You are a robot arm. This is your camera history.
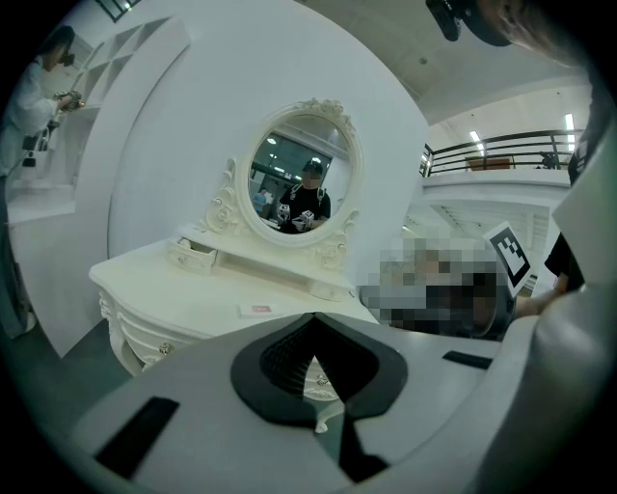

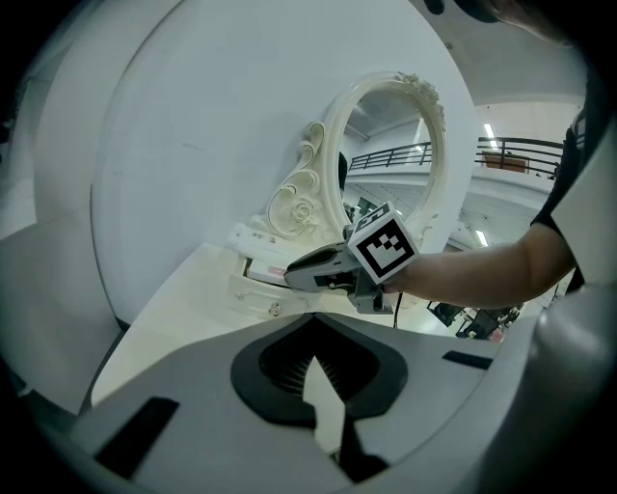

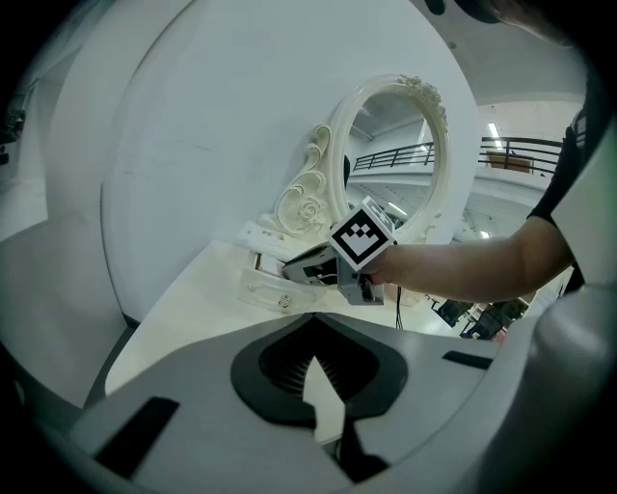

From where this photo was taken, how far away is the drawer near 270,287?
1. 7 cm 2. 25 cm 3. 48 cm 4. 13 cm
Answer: 2.
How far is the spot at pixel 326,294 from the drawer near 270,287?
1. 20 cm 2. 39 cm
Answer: 1.
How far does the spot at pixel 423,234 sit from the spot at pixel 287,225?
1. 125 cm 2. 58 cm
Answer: 2.
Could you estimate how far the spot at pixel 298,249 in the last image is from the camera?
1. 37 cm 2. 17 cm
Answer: 1.
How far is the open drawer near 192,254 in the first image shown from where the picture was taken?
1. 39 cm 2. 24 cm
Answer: 1.
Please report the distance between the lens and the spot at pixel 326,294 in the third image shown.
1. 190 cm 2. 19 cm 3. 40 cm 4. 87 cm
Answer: 3.
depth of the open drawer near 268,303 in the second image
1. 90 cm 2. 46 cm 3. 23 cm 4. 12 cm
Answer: 3.
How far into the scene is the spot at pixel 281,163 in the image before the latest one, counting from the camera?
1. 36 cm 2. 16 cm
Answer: 1.
